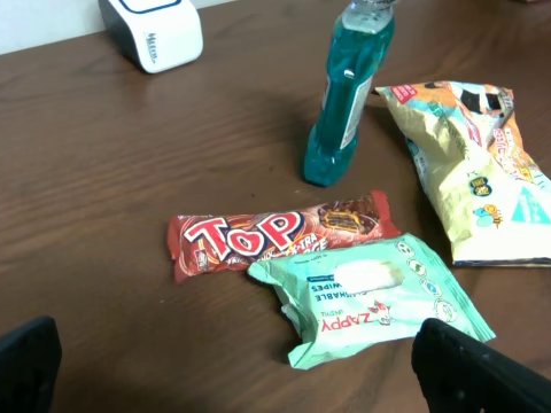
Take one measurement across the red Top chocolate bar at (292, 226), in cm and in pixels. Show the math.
Actual span ≈ 16.9 cm
Endpoints: (170, 250), (389, 208)
Span in pixels = sqrt((389 - 170)^2 + (250 - 208)^2) = 223 px
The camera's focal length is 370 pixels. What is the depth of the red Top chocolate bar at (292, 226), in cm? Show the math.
Distance from the camera = focal length * actual span / span in pixels = 370 * 16.9 / 223 = 28.0 cm
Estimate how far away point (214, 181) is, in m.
0.326
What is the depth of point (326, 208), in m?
0.282
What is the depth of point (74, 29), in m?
0.506
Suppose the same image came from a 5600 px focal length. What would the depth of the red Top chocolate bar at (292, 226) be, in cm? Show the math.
Distance from the camera = focal length * actual span / span in pixels = 5600 * 16.9 / 223 = 424.4 cm
